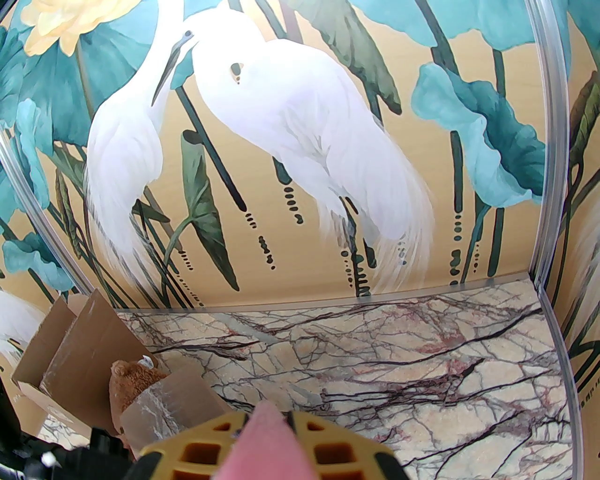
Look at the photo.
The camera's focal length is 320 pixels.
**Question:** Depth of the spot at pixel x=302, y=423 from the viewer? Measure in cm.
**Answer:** 7.7 cm.

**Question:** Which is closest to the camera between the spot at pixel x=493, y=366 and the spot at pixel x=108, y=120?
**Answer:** The spot at pixel x=493, y=366.

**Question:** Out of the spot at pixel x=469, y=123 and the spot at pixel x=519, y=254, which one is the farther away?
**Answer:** The spot at pixel x=519, y=254.

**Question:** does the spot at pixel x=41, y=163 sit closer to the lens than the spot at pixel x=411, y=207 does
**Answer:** Nope.

